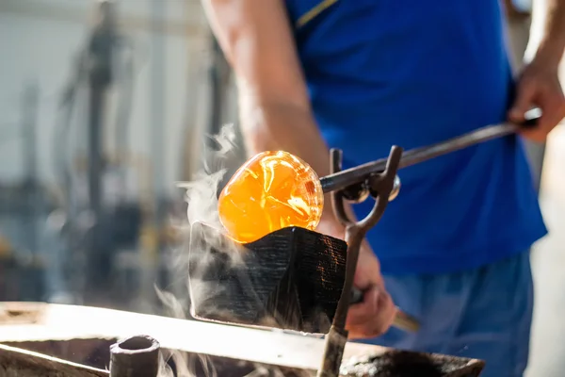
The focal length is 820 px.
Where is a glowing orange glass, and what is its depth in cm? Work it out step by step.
Pixel: (270, 197)
Opposite edges: (219, 215), (318, 179)
Size in pixels = √((318 - 219)² + (215 - 179)²) = 105 px
True size ≈ 12.1 cm
Distance from the camera = focal length · true size / size in pixels = 820 · 12.1 / 105 = 94.5 cm
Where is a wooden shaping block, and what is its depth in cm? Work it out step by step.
Pixel: (267, 279)
Opposite edges: (188, 271), (343, 283)
Size in pixels = √((343 - 188)² + (283 - 271)²) = 155 px
True size ≈ 17.6 cm
Distance from the camera = focal length · true size / size in pixels = 820 · 17.6 / 155 = 93.1 cm
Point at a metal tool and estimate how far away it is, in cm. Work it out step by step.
Pixel: (420, 155)
Opposite edges: (322, 185), (537, 119)
Size in pixels = √((537 - 322)² + (185 - 119)²) = 225 px
True size ≈ 36.8 cm
Distance from the camera = focal length · true size / size in pixels = 820 · 36.8 / 225 = 134.1 cm
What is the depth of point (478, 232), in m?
1.666
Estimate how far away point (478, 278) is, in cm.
170.5
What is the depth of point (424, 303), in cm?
168.6
